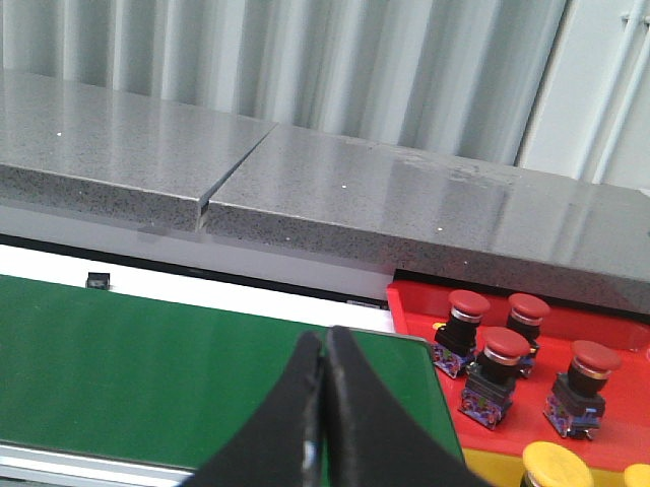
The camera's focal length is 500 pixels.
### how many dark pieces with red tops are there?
There are four.

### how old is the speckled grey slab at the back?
Can't tell its age from a photo.

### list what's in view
green surface, grey speckled slabs, red tray, red-topped dark pieces, yellow-topped pieces, blurry dark gripper

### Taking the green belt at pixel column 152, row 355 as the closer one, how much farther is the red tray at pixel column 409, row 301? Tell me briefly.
Roughly 25.0 centimetres farther from the camera.

